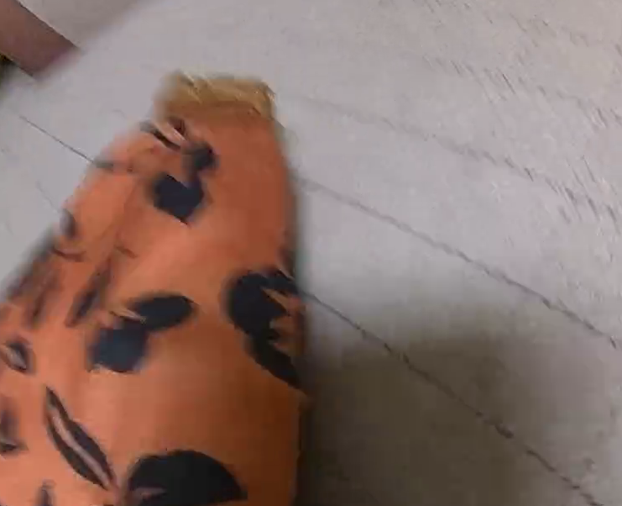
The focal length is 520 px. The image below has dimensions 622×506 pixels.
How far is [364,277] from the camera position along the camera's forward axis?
0.158 meters

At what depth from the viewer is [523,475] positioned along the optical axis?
10.8 cm

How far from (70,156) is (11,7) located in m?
0.251

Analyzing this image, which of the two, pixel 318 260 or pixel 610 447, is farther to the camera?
pixel 318 260

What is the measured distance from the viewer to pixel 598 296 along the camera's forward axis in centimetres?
12.1

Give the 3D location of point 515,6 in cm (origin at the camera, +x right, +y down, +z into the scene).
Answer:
(8.8, -10.4, 18.5)

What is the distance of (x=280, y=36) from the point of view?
0.824 ft

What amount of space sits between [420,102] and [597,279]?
9.1 centimetres

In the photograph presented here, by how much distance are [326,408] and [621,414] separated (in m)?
0.081

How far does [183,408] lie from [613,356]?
10.5 centimetres

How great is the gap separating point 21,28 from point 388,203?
0.451 metres

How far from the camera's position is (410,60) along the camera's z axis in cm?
19.7

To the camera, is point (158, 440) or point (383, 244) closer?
point (158, 440)

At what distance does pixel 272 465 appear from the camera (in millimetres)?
105

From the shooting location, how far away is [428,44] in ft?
0.645

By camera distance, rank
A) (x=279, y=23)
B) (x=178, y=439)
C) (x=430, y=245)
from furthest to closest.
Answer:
(x=279, y=23)
(x=430, y=245)
(x=178, y=439)

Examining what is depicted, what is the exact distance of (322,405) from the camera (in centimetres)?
14.1

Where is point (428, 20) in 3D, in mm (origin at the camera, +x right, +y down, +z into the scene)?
(54, -101, 204)

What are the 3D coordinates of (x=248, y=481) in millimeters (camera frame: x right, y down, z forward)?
(-12, 47, 99)

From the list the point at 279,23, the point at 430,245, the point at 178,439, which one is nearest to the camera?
the point at 178,439

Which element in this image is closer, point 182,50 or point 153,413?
point 153,413

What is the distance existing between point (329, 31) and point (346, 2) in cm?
2.3

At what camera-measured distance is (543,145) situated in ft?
0.492
